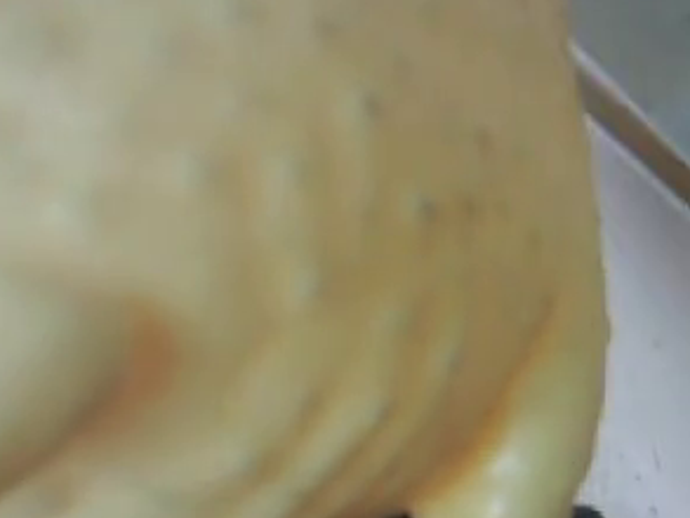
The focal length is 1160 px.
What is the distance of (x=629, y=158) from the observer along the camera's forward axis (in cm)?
22.0

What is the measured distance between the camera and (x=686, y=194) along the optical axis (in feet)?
0.694

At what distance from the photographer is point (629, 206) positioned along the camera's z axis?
227 mm

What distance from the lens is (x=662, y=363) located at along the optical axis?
0.250 meters

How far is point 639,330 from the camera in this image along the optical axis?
25.2 centimetres

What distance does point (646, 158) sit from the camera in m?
0.219
